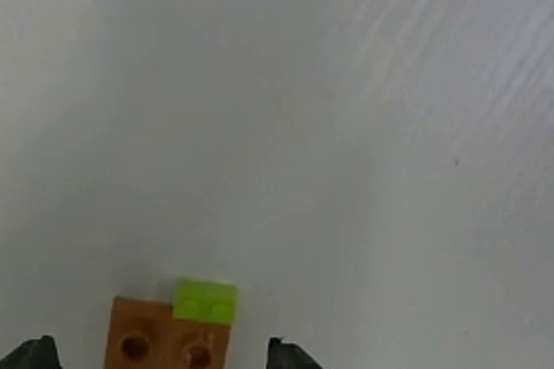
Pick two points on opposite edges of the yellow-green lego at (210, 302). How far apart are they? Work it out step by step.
Physical size: about 1.5 cm
Endpoints: (176, 297), (235, 306)
Apparent size = sqrt((235 - 176)^2 + (306 - 297)^2) = 60 px
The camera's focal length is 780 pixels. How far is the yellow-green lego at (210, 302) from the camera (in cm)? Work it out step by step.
Distance from the camera = focal length * physical size / apparent size = 780 * 1.5 / 60 = 19.5 cm
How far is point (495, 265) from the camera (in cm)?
20.3
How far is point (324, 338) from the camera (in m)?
0.211
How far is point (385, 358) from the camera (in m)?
0.213
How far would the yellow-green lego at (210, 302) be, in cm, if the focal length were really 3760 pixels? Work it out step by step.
Distance from the camera = focal length * physical size / apparent size = 3760 * 1.5 / 60 = 94.0 cm
